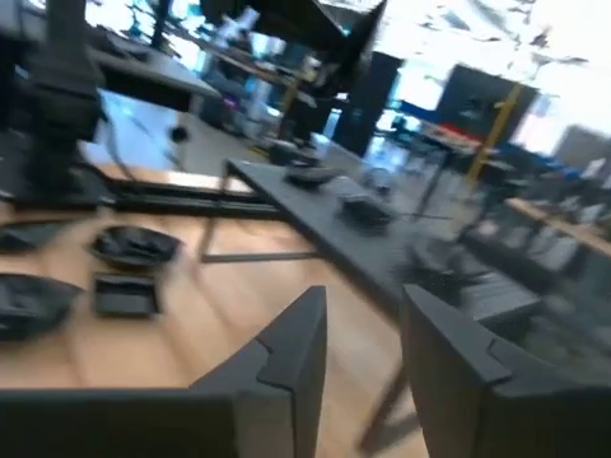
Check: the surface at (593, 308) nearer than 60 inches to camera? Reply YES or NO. NO
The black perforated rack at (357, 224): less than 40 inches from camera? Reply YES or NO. YES
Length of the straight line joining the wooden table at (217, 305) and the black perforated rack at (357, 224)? 7.0 inches
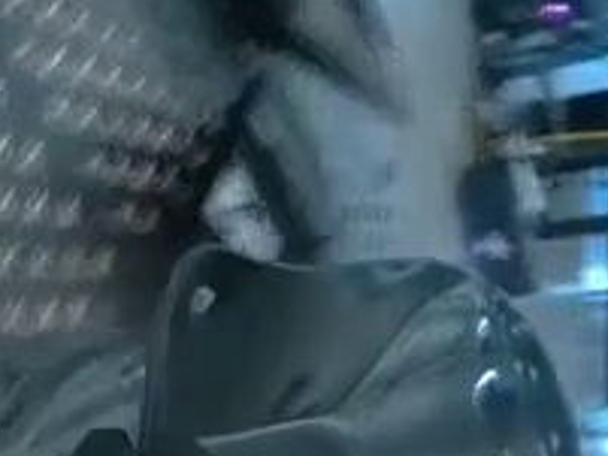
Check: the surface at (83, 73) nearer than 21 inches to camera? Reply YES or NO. YES
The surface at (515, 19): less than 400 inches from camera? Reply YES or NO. YES
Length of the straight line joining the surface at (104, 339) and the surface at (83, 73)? 2.3 inches
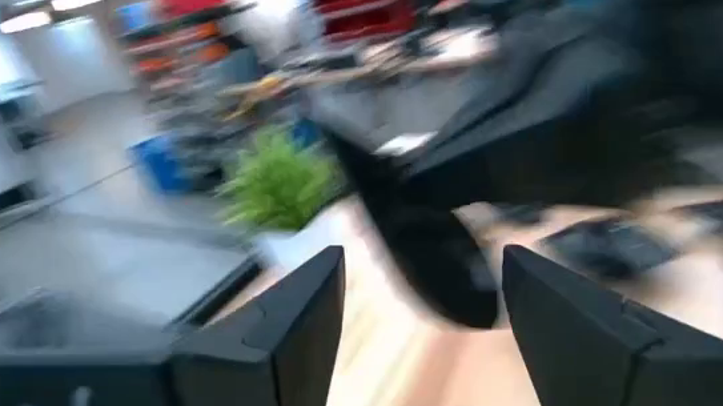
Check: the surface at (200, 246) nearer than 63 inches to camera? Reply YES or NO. NO
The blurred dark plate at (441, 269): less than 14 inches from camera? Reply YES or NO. YES
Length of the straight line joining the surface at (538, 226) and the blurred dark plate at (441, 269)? 13.4 inches
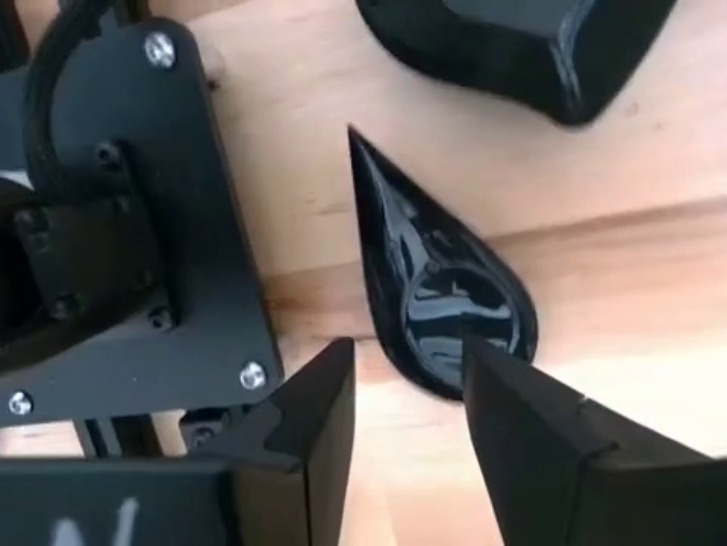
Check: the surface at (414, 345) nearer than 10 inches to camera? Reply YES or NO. YES
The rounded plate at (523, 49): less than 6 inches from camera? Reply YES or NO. YES
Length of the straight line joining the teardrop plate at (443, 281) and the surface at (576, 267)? 1.7 inches
